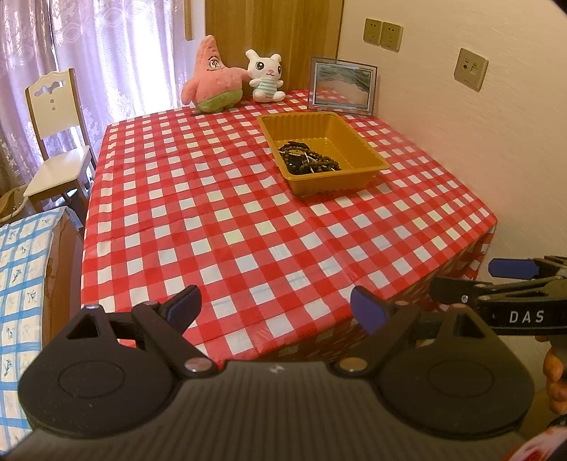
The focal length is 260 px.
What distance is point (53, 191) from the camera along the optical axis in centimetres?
106.0

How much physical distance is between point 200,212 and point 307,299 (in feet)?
0.791

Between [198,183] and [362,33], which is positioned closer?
[198,183]

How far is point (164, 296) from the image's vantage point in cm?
33.5

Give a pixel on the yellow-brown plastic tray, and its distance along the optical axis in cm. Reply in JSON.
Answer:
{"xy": [358, 141], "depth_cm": 54.5}

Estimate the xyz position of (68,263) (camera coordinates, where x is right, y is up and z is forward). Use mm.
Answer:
(-822, -153, 802)

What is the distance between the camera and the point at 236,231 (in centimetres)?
42.7

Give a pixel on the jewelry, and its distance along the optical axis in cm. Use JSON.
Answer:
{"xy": [309, 161], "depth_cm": 52.3}

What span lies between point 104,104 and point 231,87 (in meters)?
1.172

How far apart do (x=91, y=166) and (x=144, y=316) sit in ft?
5.732

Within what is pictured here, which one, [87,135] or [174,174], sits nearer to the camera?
[174,174]

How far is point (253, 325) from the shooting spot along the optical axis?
31.6cm

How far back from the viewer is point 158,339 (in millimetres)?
68

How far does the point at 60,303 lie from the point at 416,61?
53.46 inches

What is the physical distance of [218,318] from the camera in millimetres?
319

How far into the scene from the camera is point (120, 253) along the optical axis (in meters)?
0.377

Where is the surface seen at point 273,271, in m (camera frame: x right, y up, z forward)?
(-0.003, -0.067, 0.375)

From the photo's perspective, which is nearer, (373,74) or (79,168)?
(373,74)

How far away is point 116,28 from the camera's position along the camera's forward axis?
100.2 cm
